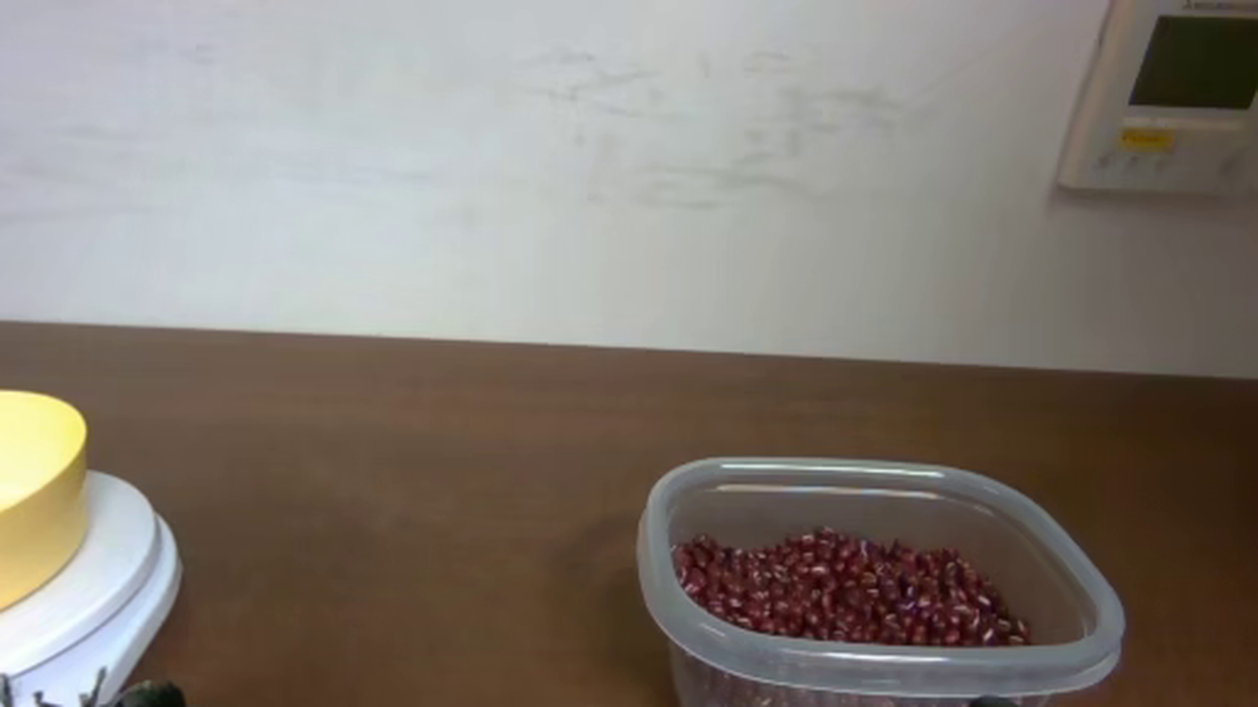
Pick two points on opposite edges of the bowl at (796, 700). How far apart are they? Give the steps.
True size ≈ 15.7 cm
Edges: (652, 614), (1122, 614)
Size in the image = 1122 - 652 = 470 px
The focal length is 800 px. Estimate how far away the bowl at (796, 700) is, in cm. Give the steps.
Depth = focal length × true size / size in the image = 800 × 15.7 / 470 = 26.7 cm
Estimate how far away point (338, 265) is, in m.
0.602
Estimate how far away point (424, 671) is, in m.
0.328
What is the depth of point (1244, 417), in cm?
57.2
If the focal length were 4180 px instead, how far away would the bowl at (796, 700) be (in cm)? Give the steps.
Depth = focal length × true size / size in the image = 4180 × 15.7 / 470 = 139.6 cm
